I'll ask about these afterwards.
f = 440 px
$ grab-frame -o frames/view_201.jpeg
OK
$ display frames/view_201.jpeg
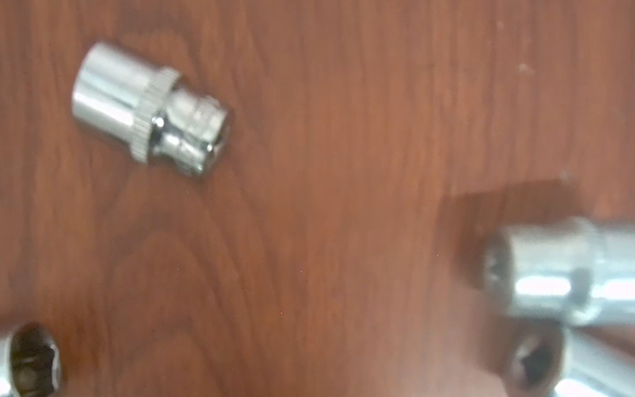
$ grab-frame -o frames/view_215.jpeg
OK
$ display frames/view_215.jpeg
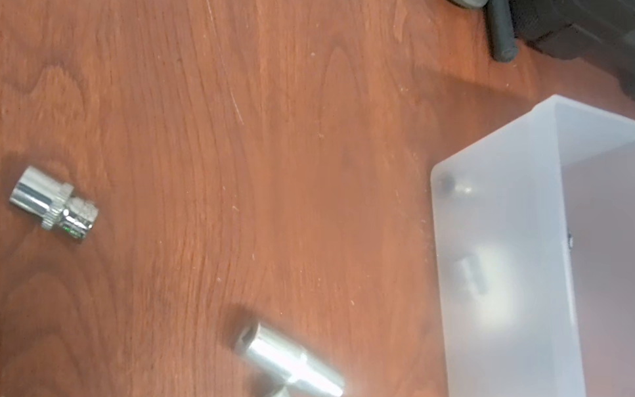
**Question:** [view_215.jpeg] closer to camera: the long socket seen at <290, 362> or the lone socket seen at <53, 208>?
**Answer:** The lone socket.

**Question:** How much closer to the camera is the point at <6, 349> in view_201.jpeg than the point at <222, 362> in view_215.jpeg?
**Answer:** 9.8 centimetres.

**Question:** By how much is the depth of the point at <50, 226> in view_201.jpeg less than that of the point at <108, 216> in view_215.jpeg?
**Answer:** 7.0 centimetres.

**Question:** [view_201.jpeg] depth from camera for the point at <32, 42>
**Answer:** Around 8.8 centimetres.

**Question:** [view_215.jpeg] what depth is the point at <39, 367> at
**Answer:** Around 13.3 centimetres.

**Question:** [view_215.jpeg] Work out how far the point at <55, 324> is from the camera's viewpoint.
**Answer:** Around 13.9 centimetres.

